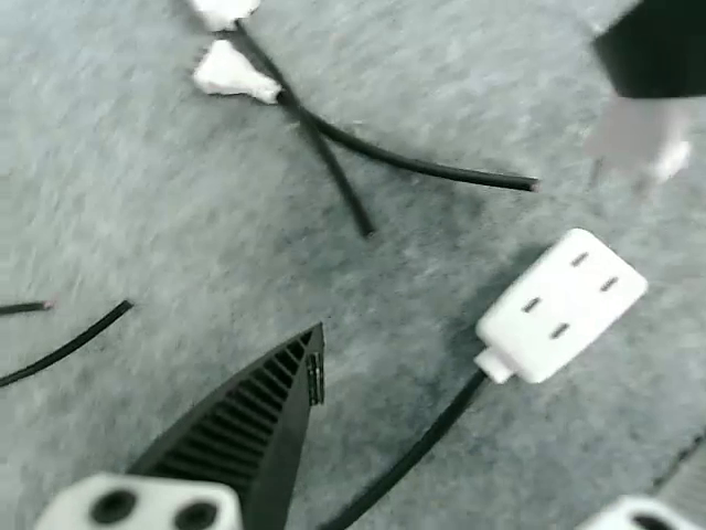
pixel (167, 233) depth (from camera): 23 centimetres.
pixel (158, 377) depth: 21 centimetres.
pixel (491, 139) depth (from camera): 20 centimetres.
